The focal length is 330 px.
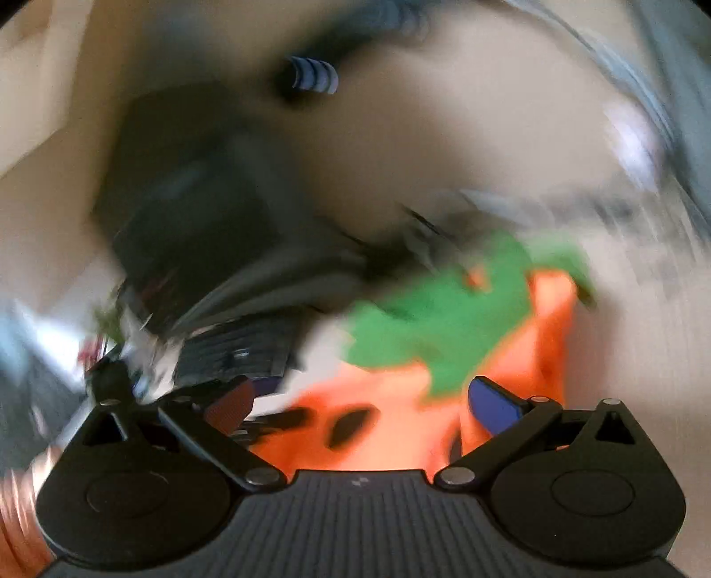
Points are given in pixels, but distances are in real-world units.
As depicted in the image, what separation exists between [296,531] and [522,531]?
36 mm

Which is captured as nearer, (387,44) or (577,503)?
(577,503)

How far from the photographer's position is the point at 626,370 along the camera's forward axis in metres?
0.202

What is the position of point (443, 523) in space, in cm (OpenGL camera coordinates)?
(1.1, -3.7, -4.4)

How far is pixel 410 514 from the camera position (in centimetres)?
4.6

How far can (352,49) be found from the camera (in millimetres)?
384

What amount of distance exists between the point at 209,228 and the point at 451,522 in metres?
0.462

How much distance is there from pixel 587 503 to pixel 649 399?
211mm

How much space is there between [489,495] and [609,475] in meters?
0.026

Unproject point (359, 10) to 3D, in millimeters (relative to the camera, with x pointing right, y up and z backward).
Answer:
(-22, 386, -339)

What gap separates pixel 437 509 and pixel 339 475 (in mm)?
19

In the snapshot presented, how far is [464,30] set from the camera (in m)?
0.330

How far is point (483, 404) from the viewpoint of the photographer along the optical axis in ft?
0.360

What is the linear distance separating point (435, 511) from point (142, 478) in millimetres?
54

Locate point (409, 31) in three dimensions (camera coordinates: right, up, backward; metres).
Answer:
(0.047, 0.352, -0.350)

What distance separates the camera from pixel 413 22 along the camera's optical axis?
0.341 meters

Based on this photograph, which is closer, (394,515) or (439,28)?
(394,515)

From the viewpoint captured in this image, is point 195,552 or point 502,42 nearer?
point 195,552

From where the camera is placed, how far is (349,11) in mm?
341

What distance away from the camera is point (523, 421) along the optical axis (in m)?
0.074

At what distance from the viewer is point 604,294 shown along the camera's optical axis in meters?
0.265
